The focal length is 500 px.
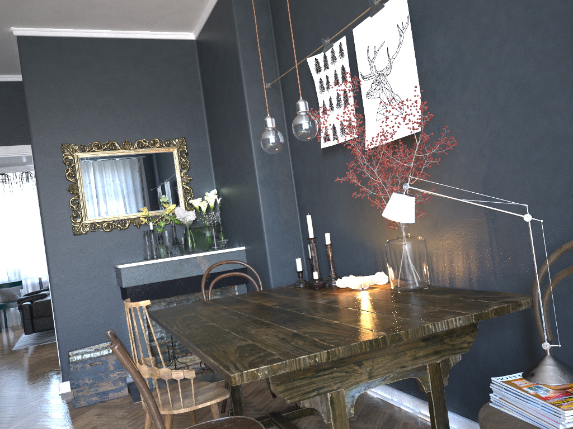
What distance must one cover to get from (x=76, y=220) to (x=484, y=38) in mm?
3407

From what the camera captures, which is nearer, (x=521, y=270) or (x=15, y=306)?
(x=521, y=270)

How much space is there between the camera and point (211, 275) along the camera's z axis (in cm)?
398

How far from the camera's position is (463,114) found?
2106mm

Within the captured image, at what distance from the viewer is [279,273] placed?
366cm

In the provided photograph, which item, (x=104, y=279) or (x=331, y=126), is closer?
(x=331, y=126)

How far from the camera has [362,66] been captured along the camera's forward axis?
8.46 feet

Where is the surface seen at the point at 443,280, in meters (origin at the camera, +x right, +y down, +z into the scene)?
(0.74, 0.27, 2.35)

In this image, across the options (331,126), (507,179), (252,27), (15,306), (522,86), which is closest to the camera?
(522,86)

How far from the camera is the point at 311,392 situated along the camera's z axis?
153 cm

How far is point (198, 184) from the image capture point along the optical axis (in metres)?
4.59

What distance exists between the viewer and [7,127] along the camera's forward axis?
5017mm

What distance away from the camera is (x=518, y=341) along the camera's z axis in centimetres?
199

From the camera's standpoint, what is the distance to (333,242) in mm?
3302

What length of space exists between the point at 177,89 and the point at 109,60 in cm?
62

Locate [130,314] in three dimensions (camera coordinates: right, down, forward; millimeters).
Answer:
(-1217, 722, 3875)

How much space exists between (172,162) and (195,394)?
104 inches

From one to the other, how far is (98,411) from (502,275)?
2.80 metres

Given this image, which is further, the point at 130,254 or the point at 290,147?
the point at 130,254

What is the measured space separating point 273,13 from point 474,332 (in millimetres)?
2863

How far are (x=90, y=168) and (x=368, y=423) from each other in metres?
3.04

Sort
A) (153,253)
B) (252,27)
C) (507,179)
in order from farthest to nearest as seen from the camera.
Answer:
(153,253) → (252,27) → (507,179)

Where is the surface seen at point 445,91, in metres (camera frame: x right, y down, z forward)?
(0.70, -0.58, 2.19)
